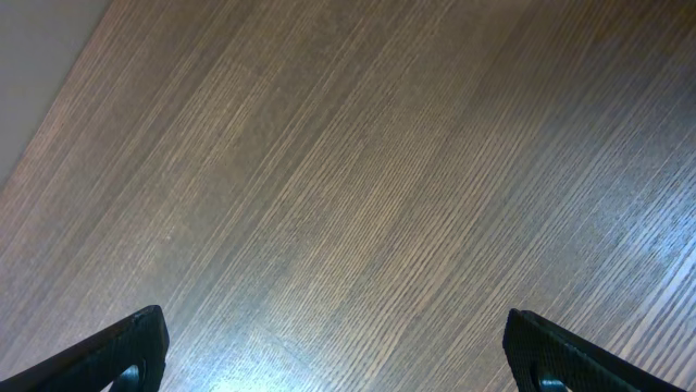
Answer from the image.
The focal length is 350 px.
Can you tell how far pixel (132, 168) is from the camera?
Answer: 317 mm
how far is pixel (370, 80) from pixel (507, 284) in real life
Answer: 185 mm
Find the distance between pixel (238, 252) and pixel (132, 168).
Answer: 130 mm
